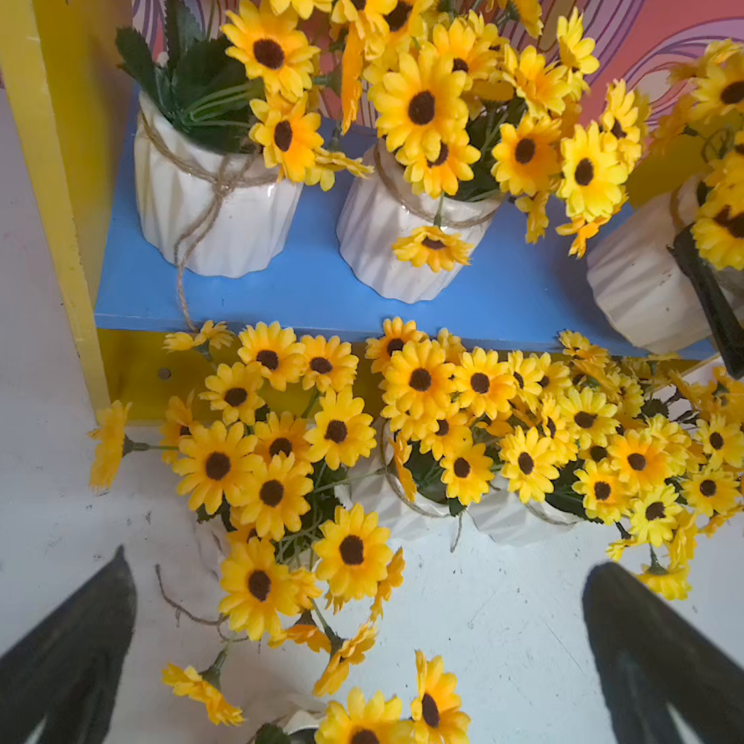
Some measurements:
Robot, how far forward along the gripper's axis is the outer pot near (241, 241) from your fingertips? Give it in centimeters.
18.0cm
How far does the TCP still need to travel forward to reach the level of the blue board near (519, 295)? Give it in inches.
10.3in
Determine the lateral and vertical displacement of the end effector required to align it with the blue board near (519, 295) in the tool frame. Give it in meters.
right 0.126m and down 0.050m
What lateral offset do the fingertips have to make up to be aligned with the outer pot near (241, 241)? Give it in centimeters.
left 6.2cm
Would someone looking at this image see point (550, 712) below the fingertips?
yes
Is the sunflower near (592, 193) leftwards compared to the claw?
no
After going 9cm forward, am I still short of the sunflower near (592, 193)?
yes
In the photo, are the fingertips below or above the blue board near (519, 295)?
below
